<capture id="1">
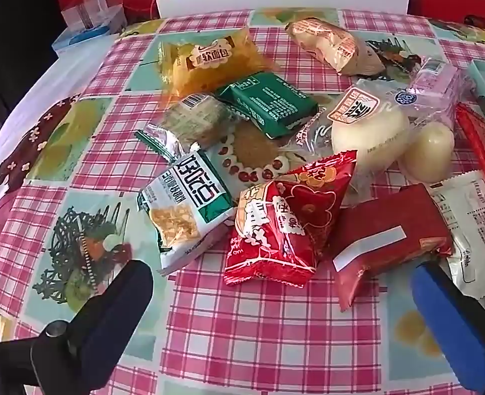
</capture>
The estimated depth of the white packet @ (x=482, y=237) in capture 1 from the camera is 14.4 cm.
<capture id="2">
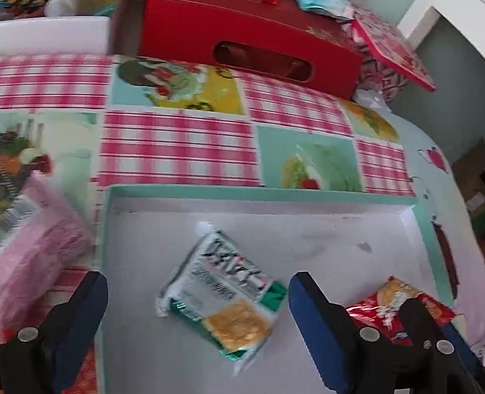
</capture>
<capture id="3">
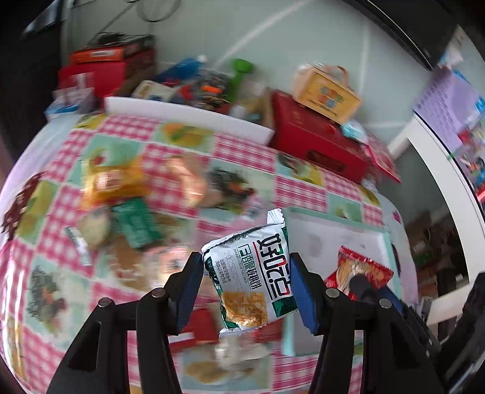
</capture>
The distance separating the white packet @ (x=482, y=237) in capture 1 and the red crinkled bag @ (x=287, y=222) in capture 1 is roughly 12.5 cm.
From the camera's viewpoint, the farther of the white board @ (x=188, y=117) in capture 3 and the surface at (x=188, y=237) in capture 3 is the white board @ (x=188, y=117) in capture 3.
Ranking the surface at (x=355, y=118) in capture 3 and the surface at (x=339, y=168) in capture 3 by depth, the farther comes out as the surface at (x=355, y=118) in capture 3.
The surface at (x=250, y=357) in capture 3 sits 17.2 cm from the camera.
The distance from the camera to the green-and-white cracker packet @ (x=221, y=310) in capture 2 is 14.6 cm.
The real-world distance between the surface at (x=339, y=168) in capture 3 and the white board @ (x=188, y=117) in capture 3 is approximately 44.0 cm.
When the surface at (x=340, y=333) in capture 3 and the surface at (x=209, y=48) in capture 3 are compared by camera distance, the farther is the surface at (x=209, y=48) in capture 3.
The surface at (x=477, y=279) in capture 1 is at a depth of 14.1 cm.
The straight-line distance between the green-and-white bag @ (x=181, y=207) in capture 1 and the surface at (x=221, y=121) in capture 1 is 8.4 cm.
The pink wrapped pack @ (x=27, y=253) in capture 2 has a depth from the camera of 11.6 cm.
